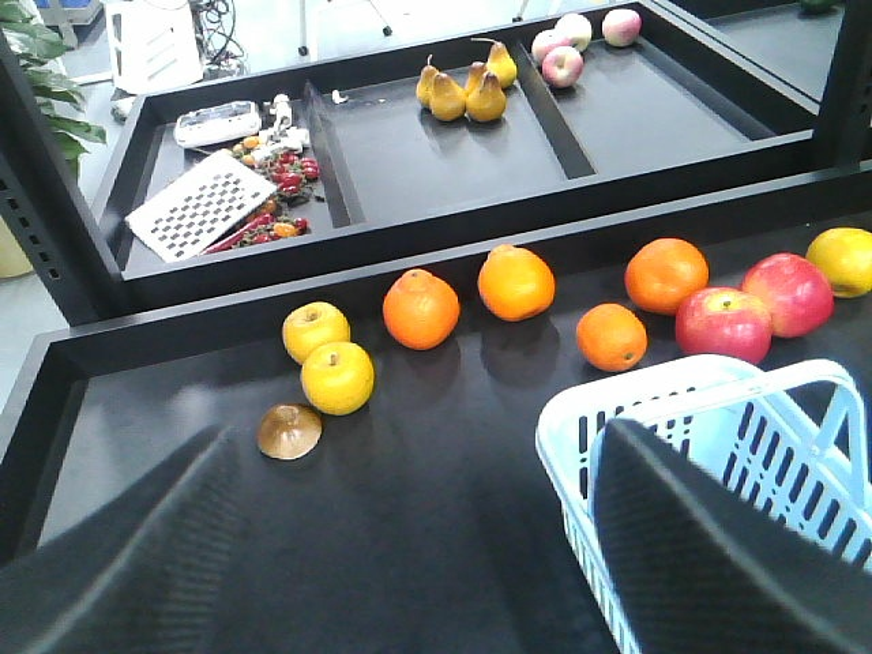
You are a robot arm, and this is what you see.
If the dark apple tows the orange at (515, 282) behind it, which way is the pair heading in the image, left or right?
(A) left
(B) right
B
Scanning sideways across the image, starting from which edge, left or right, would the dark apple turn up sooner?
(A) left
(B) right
B
